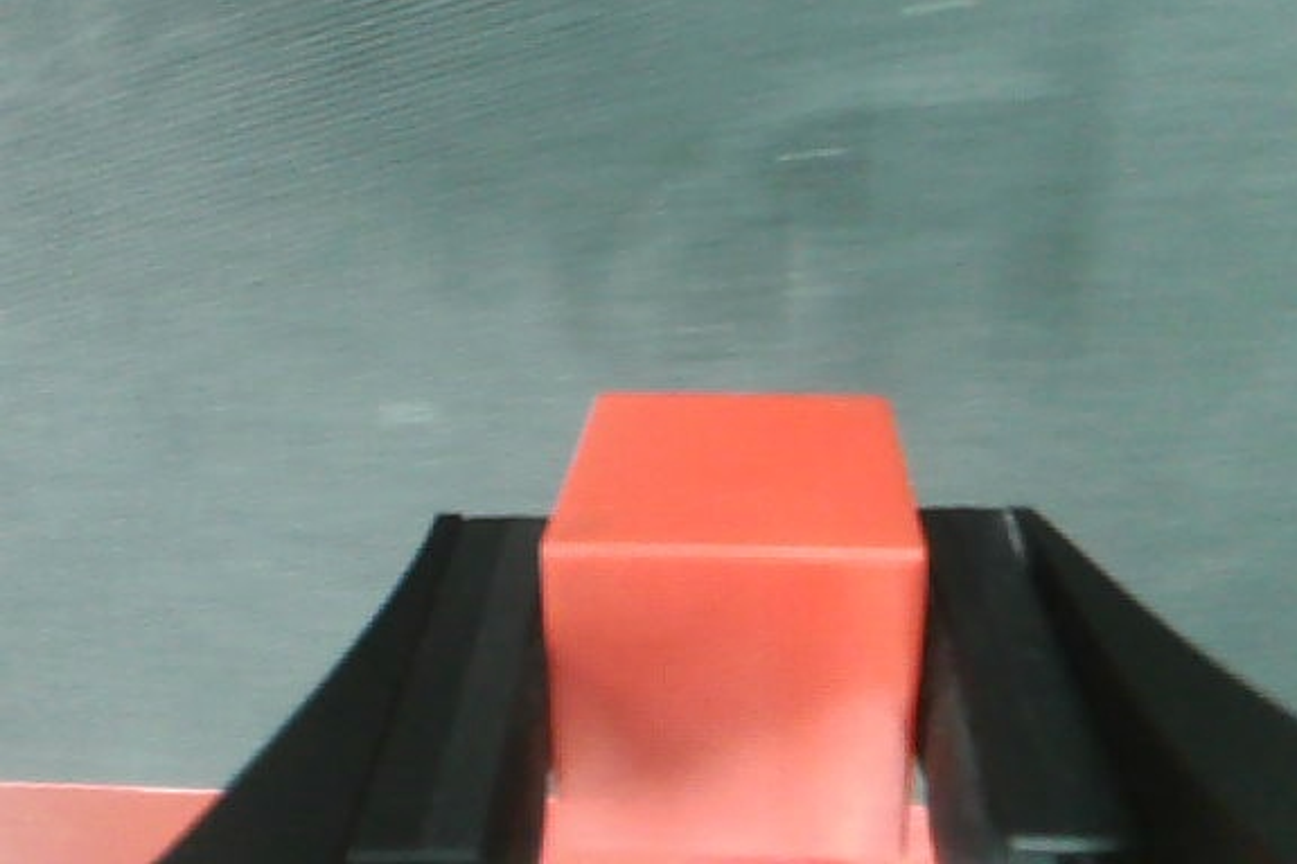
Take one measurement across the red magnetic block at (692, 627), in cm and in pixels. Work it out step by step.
Real size ~ 3.3 cm
Edges: (544, 626), (920, 629)
Size in the image = sqrt((920 - 544)**2 + (629 - 626)**2) = 376 px
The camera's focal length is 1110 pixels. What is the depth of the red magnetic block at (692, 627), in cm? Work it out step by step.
Depth = focal length * real size / size in the image = 1110 * 3.3 / 376 = 9.7 cm
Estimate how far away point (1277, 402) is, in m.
0.18
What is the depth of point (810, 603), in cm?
9.7
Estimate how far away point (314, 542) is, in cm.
18.6
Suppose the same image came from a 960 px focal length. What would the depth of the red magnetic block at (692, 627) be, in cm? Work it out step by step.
Depth = focal length * real size / size in the image = 960 * 3.3 / 376 = 8.4 cm
